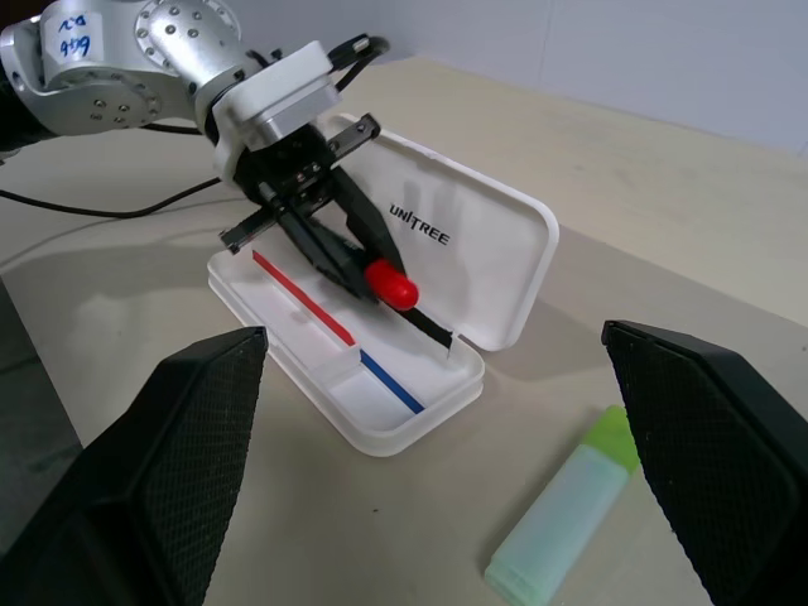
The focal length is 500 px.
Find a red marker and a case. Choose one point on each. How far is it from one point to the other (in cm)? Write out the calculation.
Red marker: at (392, 284), depth ≈ 27.2 cm
Case: at (383, 381), depth ≈ 27.6 cm
Offset in the image plane ≈ 5.4 cm
Depth offset = 27.6 - 27.2 = 0.4 cm
Distance = √(offset in the image plane² + depth offset²) = √(5.4² + 0.4²) = 5.4 cm
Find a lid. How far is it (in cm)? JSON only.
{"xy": [475, 240], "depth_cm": 27.7}
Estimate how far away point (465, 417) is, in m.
0.263
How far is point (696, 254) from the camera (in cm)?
39.5
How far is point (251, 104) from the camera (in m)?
0.213
